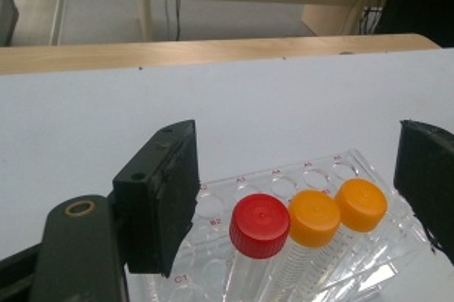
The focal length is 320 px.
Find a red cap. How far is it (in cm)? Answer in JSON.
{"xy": [259, 224], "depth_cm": 11.0}
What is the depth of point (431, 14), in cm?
128.5
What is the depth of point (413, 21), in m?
1.38
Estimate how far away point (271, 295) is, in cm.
15.1
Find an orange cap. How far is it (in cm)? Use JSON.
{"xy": [314, 209], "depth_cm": 12.5}
